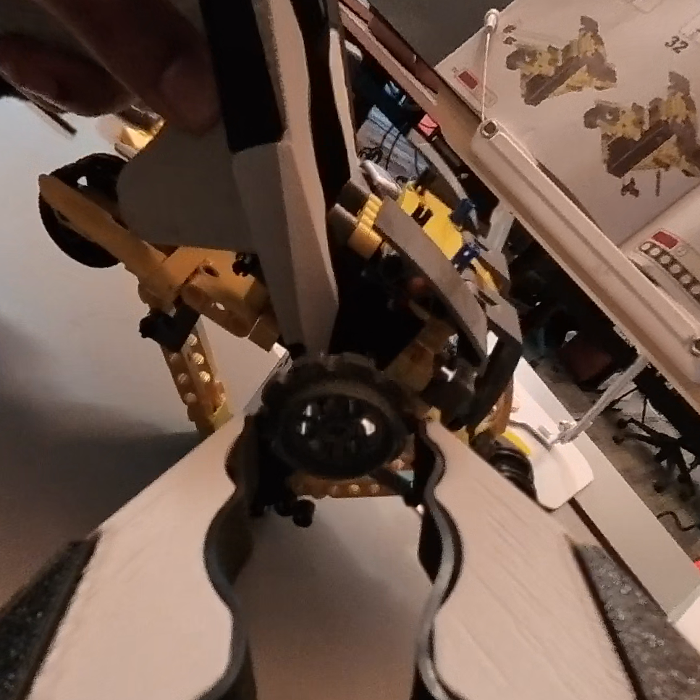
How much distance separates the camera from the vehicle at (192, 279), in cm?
About 18.1cm
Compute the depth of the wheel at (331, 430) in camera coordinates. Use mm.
About 139mm
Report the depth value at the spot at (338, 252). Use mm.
About 180mm
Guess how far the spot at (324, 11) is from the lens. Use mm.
About 210mm
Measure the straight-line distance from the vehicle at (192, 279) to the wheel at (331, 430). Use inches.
About 2.8in
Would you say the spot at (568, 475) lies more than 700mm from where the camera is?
No
